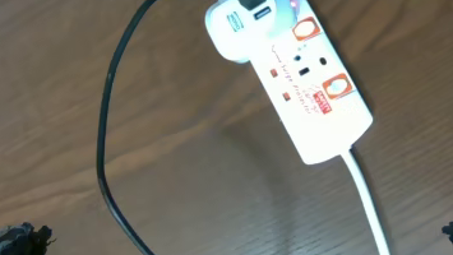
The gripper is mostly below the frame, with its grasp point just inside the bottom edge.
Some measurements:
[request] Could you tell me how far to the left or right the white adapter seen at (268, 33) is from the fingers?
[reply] right by 24 mm
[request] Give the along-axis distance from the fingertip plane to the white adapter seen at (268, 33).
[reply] about 235 mm
